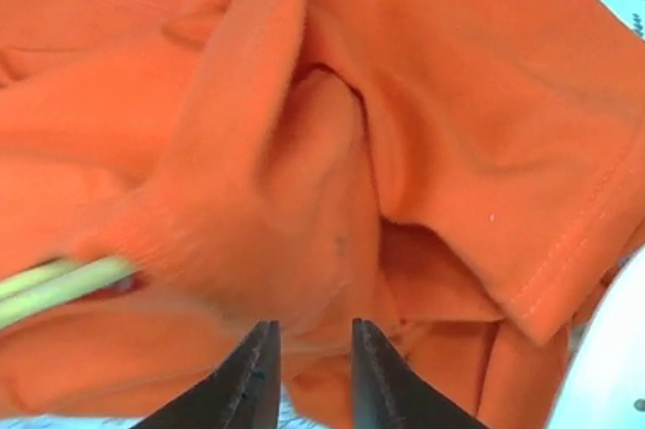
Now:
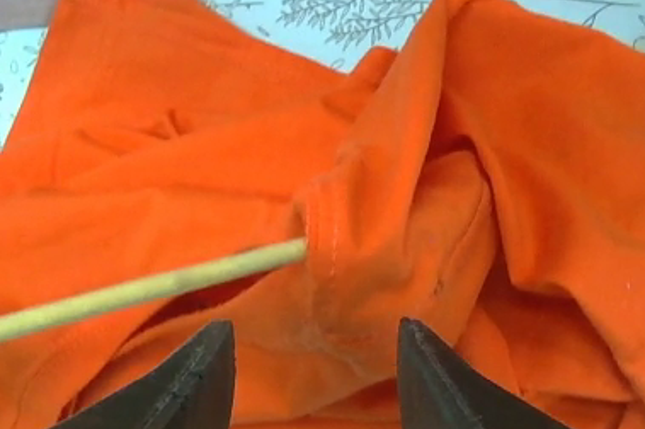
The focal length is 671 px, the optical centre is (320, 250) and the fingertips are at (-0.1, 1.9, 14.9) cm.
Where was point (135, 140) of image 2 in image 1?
out of view
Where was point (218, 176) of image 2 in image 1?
[65, 127]
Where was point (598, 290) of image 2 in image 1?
[465, 224]
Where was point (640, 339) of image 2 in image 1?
[506, 268]
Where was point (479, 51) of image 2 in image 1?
out of view
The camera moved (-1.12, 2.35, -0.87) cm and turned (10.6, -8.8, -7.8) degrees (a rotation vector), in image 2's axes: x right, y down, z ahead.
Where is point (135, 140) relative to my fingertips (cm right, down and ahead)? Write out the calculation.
Match in image 1: out of view, so can't triangulate
Depth by eye ≈ 31.6 cm
Right of the camera = (x - centre x) × depth / focal length = (135 - 320) × 31.6 / 671 = -8.7 cm
Down from the camera = (y - centre y) × depth / focal length = (140 - 250) × 31.6 / 671 = -5.2 cm
From the fingertips = (right, down, depth) - fingertips = (-8.7, -5.2, 31.6) - (-0.1, 1.9, 14.9) = (-8.6, -7.1, 16.7) cm
Between the fingers? no
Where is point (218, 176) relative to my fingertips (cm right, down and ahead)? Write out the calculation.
Match in image 1: (65, 127)
Lens distortion: small
With the camera's turn undone = (65, 127) rotated by (-10.6, 8.8, 7.8) degrees = (190, 230)
Parallax in y = 230 - 176 = 54 px
Pixels from centre = 230 - 250 = -20 px
Depth = (focal length × move down - pixels from centre × move ahead) / parallax = (671 × 2.35 - (-20) × (-0.87)) / 54 = (1576.85 - 17.4) / 54 = 1559.45 / 54 = 28.9 cm
Right of the camera = (x - centre x) × depth / focal length = (218 - 320) × 28.9 / 671 = -4.4 cm
Down from the camera = (y - centre y) × depth / focal length = (176 - 250) × 28.9 / 671 = -3.2 cm
From the fingertips = (right, down, depth) - fingertips = (-4.4, -3.2, 28.9) - (-0.1, 1.9, 14.9) = (-4.3, -5.1, 14.0) cm
Between the fingers? no
